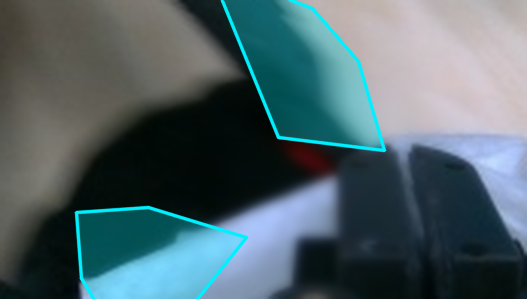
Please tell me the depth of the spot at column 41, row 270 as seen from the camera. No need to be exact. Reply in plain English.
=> The spot at column 41, row 270 sits 5 in from the camera.
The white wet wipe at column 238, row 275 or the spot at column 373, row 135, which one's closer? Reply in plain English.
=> For the spot at column 373, row 135 versus the white wet wipe at column 238, row 275, closer to the camera is the white wet wipe at column 238, row 275.
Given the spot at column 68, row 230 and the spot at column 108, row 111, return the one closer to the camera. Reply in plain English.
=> Depth-wise, of the spot at column 68, row 230 and the spot at column 108, row 111, the nearer is the spot at column 68, row 230.
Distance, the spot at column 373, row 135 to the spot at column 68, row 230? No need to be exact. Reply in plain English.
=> The direct distance between the spot at column 373, row 135 and the spot at column 68, row 230 works out to 3 in.
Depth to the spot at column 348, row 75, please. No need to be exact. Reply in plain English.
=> The spot at column 348, row 75 lies at roughly 7 in from the camera.
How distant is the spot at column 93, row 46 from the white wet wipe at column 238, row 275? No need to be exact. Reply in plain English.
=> The vector from the white wet wipe at column 238, row 275 to the spot at column 93, row 46 has a length of 4 in.
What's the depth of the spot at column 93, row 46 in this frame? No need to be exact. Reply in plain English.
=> The spot at column 93, row 46 sits 7 in from the camera.
